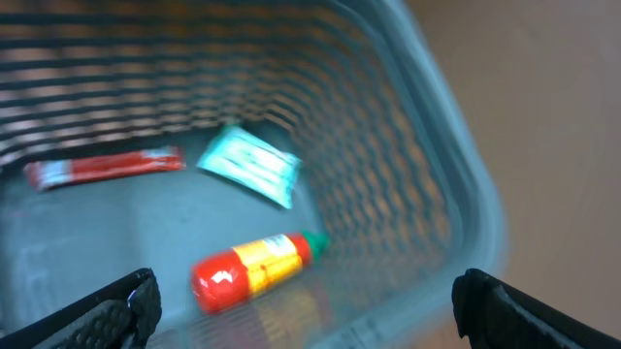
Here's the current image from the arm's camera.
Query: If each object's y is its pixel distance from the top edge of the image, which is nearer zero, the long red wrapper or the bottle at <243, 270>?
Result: The long red wrapper.
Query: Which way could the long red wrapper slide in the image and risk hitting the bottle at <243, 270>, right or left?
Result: Right.
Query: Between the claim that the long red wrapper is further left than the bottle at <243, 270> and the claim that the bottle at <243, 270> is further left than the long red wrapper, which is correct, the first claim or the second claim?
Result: The first claim.
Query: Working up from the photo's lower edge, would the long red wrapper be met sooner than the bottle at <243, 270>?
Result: No.
